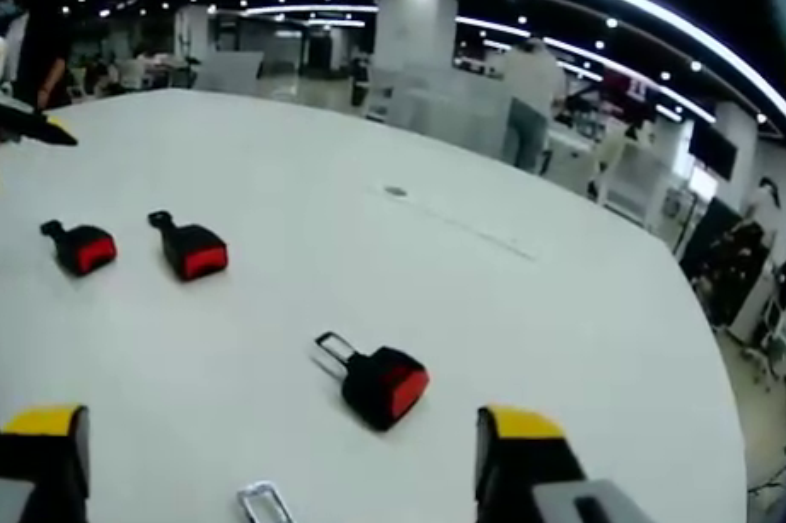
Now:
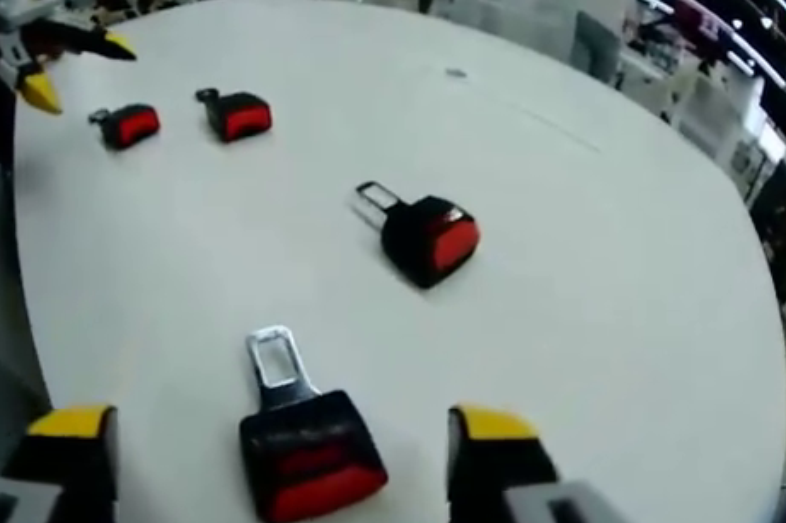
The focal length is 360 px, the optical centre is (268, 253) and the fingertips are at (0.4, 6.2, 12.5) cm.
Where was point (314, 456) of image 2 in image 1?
out of view
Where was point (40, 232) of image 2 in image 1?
[6, 363]
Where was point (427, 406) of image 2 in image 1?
out of view
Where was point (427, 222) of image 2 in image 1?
[384, 374]
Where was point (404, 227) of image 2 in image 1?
[364, 382]
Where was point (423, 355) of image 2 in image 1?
[387, 491]
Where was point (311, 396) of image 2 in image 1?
out of view
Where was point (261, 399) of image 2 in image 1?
out of view
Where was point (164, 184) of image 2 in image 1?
[127, 325]
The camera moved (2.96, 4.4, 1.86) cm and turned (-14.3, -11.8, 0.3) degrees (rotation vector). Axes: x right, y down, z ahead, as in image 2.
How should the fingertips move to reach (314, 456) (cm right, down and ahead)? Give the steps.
Same point in image 1: out of view, so can't triangulate
Depth ≈ 10.7 cm
Right of the camera ≈ 1.5 cm
Down from the camera ≈ 6.8 cm
From the fingertips = (right, down, depth) − fingertips = (1.5, 6.8, 10.7) − (0.4, 6.2, 12.5) = (1.1, 0.6, -1.8) cm
If I closed now, would that point be between the fingertips? yes
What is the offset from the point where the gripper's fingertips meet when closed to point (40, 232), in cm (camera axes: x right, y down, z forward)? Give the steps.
Same point in image 1: (6, 363)
Lens distortion: too large to triangulate
Depth ≈ 25.6 cm
Right of the camera ≈ -19.0 cm
Down from the camera ≈ -1.8 cm
From the fingertips = (right, down, depth) − fingertips = (-19.0, -1.8, 25.6) − (0.4, 6.2, 12.5) = (-19.4, -8.0, 13.1) cm
If I closed now, would that point be between the fingertips? no
